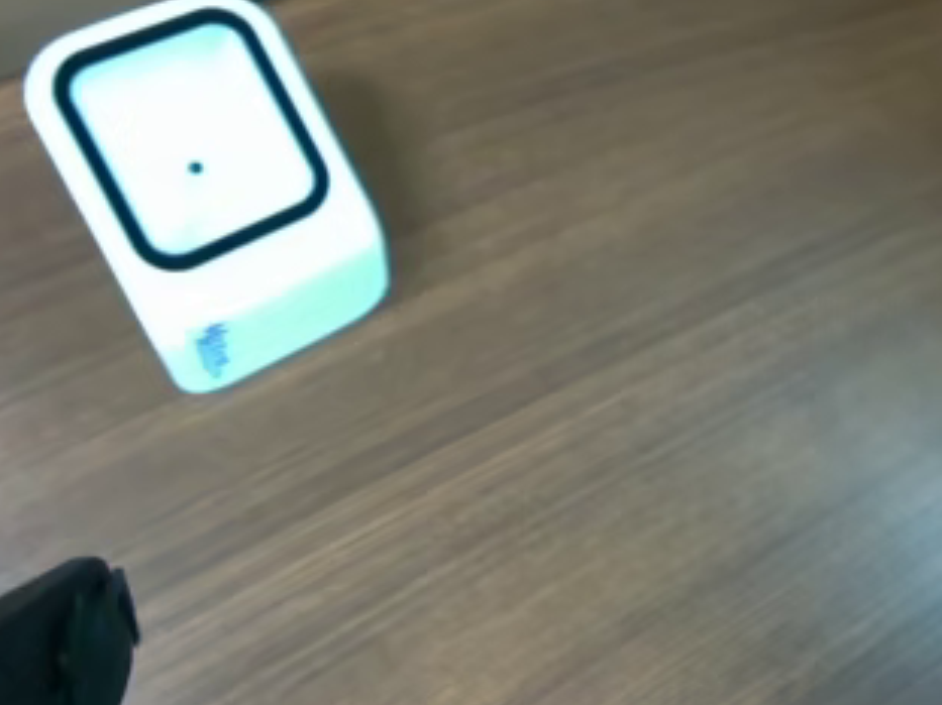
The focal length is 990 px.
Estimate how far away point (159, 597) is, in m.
0.35
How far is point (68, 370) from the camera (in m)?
0.38
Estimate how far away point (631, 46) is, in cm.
50.7
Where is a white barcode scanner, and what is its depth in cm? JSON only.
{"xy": [168, 92], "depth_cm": 34.8}
